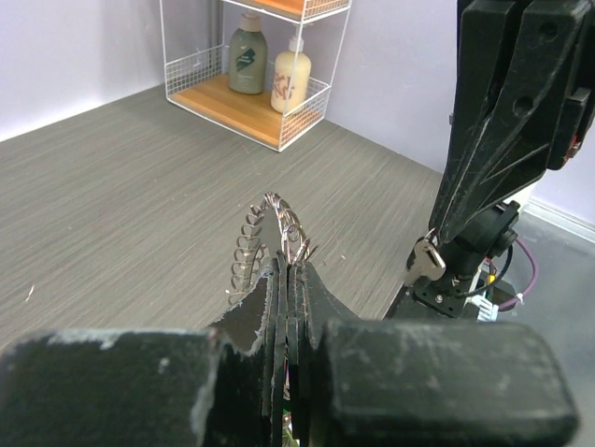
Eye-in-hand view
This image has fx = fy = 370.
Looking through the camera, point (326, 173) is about 71 cm away.
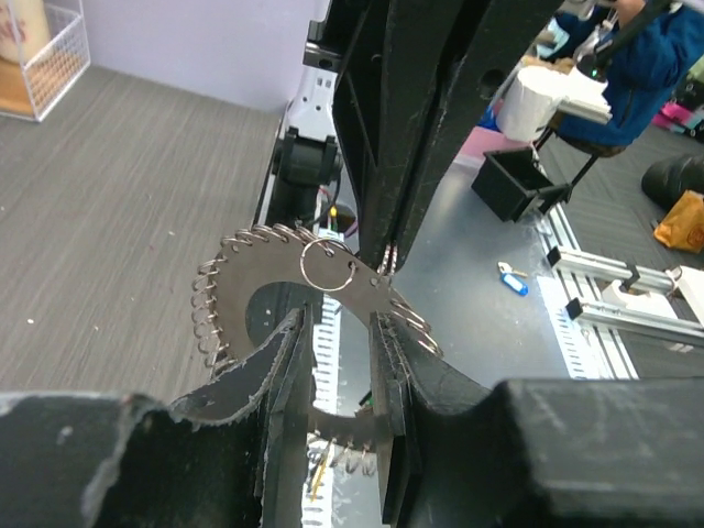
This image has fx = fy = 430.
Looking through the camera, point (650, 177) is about 288 cm away.
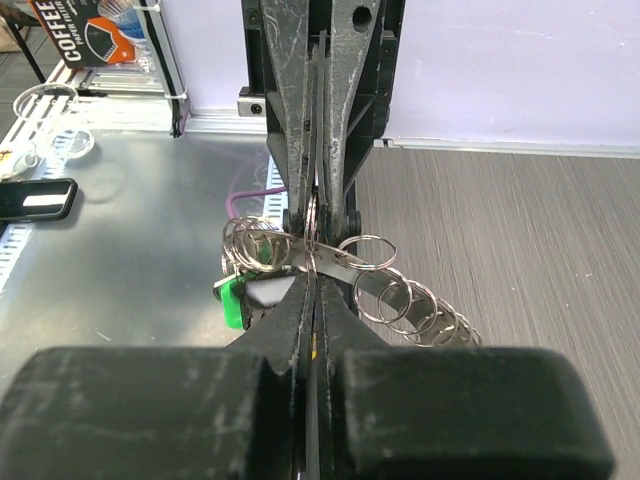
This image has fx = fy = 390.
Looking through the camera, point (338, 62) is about 15 cm away.
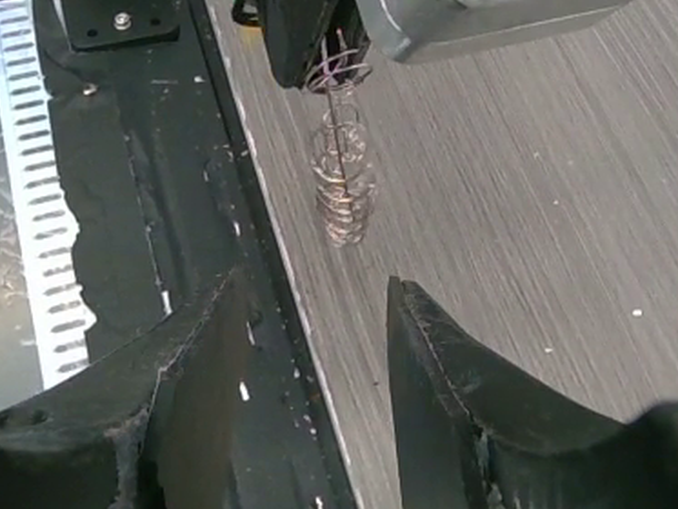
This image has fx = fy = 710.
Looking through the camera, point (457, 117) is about 46 cm away.
